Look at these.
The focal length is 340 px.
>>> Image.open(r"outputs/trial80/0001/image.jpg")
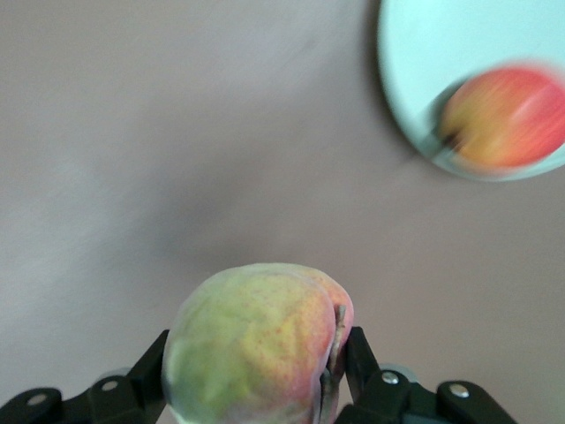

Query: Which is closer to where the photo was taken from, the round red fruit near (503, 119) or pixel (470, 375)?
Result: The round red fruit near (503, 119)
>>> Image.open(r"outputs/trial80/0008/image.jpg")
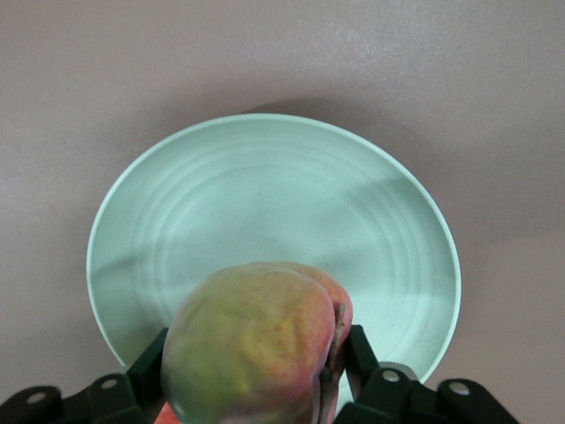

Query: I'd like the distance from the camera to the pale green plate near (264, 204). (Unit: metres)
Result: 0.209 meters
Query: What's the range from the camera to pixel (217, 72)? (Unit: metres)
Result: 0.190 meters
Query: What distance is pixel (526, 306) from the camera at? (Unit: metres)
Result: 0.224 meters
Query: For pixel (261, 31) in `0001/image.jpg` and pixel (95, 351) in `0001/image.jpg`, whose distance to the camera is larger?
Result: Pixel (95, 351) in `0001/image.jpg`
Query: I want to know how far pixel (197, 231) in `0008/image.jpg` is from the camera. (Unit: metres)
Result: 0.217 meters
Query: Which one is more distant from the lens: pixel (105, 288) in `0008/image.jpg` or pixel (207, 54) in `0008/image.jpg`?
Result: Pixel (105, 288) in `0008/image.jpg`
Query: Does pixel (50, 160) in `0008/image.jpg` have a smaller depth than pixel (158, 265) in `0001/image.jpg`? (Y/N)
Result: Y
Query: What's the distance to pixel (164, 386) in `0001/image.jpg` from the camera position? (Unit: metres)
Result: 0.119 meters
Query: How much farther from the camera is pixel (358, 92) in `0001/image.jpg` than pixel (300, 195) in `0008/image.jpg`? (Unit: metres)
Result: 0.060 meters
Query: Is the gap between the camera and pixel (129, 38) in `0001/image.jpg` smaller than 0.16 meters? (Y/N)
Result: N
